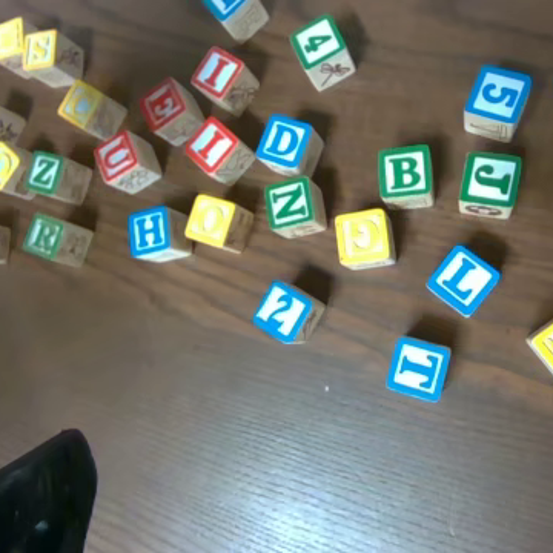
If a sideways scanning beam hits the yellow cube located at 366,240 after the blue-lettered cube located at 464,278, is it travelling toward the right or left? Left.
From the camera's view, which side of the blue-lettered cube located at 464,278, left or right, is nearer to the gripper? Left.
